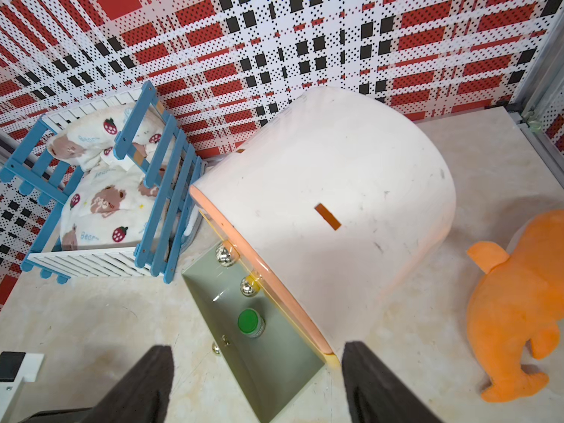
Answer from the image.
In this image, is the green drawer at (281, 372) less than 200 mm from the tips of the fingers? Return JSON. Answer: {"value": false}
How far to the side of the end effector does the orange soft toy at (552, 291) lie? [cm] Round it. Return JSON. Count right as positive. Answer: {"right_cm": 31}
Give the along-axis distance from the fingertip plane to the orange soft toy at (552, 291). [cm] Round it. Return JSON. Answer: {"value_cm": 14}
